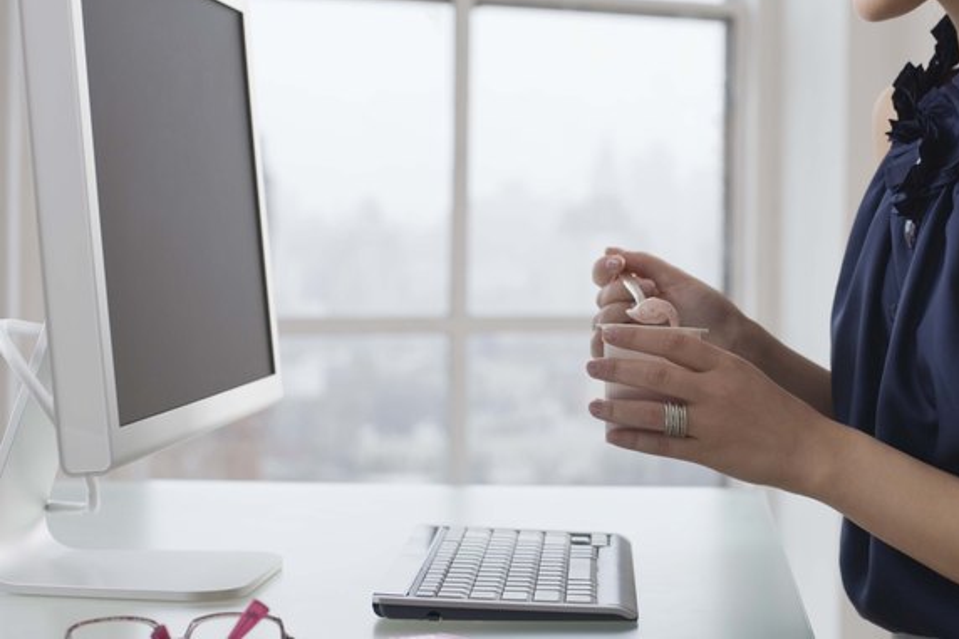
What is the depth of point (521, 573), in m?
1.038
